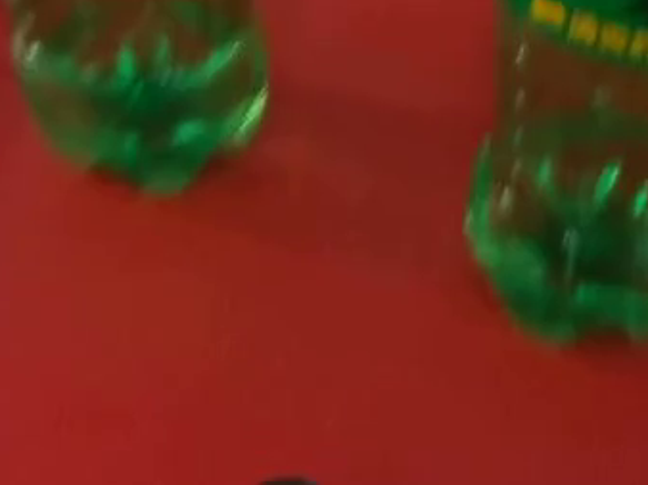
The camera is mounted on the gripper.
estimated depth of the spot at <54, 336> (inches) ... 11
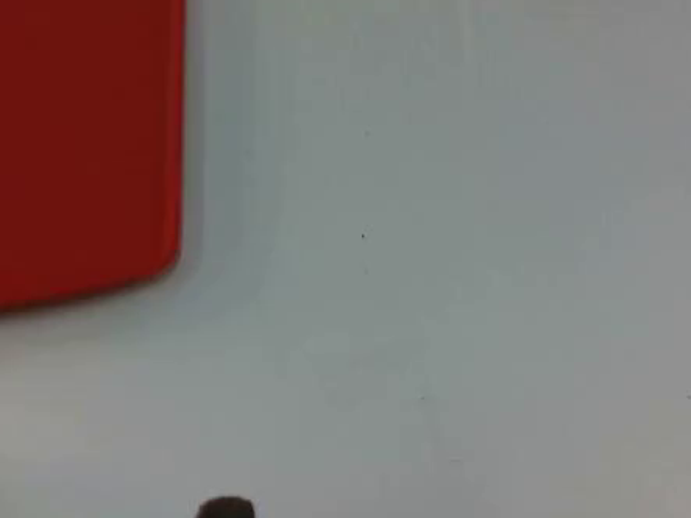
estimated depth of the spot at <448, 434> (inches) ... 17
